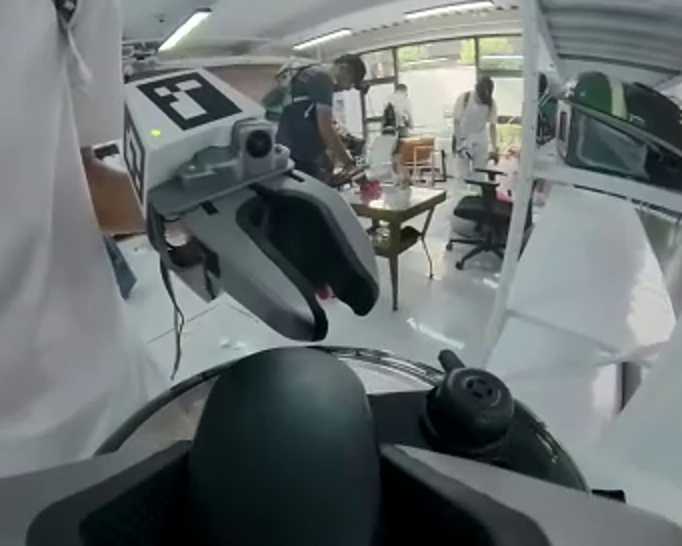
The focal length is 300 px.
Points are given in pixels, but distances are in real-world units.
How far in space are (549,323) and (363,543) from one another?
1.01m

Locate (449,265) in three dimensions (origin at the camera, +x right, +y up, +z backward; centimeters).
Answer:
(90.9, 7.3, -255.9)

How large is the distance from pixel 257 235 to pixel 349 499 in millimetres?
124

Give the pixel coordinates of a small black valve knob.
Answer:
(473, 397)

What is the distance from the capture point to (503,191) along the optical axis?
252.7cm

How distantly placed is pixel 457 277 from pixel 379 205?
101.1 centimetres

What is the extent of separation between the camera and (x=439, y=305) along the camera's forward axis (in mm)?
2096

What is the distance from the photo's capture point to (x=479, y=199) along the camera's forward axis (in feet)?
8.30

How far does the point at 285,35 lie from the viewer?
459.0cm

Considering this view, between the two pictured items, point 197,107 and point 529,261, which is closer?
point 197,107

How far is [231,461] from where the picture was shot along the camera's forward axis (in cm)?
7.7

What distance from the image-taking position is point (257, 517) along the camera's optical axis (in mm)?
65

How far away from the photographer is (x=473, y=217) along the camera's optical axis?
246.9cm

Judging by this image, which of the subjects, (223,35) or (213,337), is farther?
(223,35)

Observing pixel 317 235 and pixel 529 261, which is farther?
pixel 529 261

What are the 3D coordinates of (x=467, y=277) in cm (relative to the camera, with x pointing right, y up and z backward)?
(100.3, -2.3, -240.1)

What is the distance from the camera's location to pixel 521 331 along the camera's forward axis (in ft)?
3.19

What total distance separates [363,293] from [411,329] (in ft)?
5.93
